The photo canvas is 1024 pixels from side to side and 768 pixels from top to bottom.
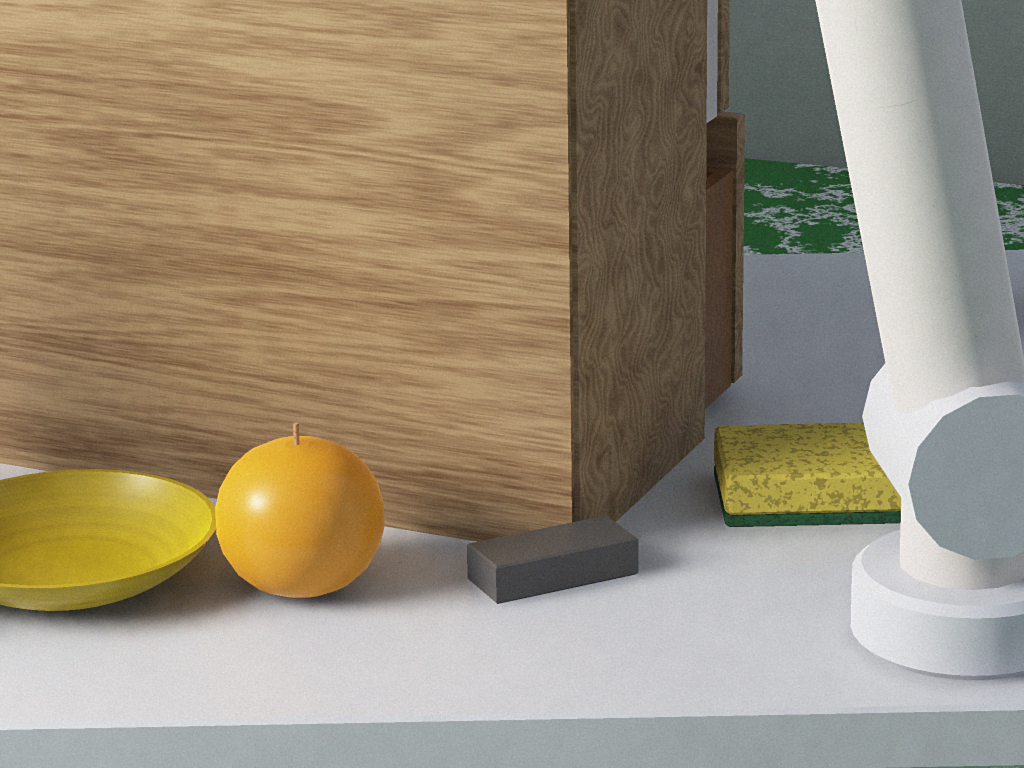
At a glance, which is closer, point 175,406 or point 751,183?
point 175,406

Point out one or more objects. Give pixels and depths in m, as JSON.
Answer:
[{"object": "bowl", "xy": [95, 536], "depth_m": 1.441}, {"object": "block", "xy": [552, 559], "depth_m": 1.376}]

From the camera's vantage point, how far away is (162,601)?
1381 millimetres

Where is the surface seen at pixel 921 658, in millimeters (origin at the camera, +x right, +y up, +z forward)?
(176, -118, 1288)

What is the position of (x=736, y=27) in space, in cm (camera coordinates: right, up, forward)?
(34.0, 54.1, 453.9)

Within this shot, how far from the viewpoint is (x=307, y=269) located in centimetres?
143.0

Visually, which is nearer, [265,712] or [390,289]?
[265,712]

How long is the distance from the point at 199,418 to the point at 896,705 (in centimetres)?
40.3

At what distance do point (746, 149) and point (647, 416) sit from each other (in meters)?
3.153

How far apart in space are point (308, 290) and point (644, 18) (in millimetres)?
206

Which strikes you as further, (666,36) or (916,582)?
(666,36)

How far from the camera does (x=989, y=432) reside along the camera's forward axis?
125.5cm

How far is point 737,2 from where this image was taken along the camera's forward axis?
4.526 meters

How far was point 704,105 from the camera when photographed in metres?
1.499

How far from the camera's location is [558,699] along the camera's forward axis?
4.194 feet

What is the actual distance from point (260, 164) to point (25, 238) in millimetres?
146

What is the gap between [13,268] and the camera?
59.16 inches

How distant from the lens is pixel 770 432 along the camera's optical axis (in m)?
1.496
